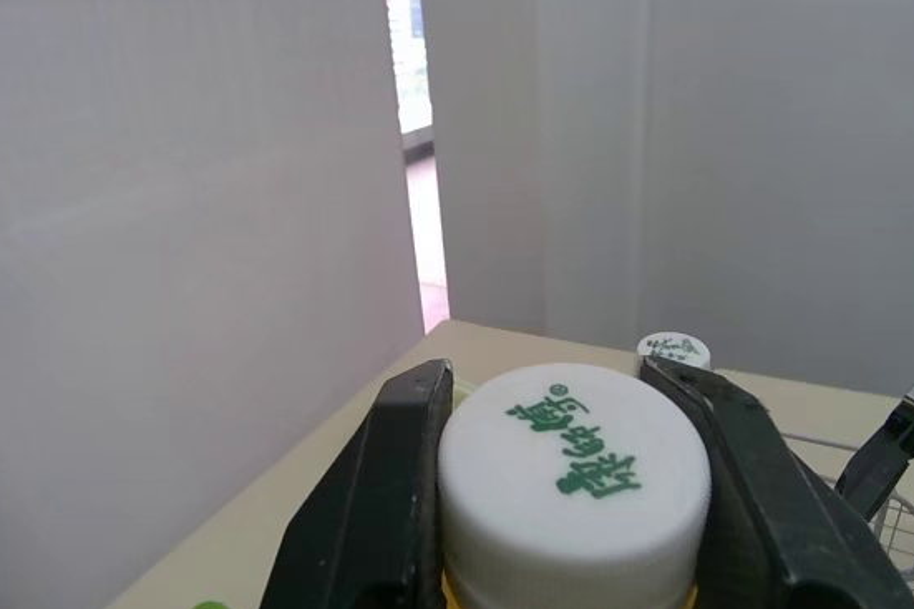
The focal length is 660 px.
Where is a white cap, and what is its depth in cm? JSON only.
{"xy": [574, 470], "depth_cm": 7.0}
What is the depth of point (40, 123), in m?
0.53
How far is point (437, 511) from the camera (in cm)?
7.3
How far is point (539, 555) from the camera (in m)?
0.07
